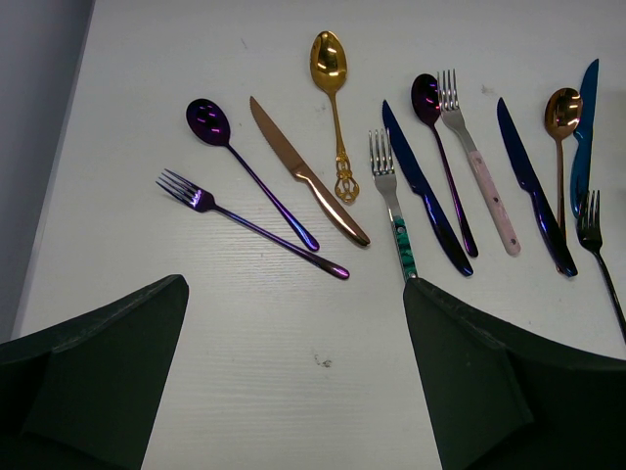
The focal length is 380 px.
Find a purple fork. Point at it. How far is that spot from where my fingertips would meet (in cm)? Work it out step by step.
Where the fingertips would meet: pixel (294, 284), depth ≈ 14.9 cm
Purple fork: pixel (197, 198), depth ≈ 38.8 cm
Ahead = object depth - fingertip depth = 38.8 - 14.9 = 23.9 cm
Right of the fingertips ≈ -10.8 cm
Down from the fingertips ≈ -6.1 cm
Total distance = √(ahead² + right² + down²) = √(23.9² + (-10.8)² + (-6.1)²) = 26.9 cm
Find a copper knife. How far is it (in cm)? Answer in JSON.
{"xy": [290, 157], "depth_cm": 40.8}
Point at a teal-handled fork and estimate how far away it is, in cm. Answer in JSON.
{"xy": [383, 173], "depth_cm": 40.3}
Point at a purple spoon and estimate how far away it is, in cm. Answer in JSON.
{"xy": [207, 121], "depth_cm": 40.1}
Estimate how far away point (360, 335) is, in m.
0.355
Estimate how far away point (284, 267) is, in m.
0.375
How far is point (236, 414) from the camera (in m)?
0.335
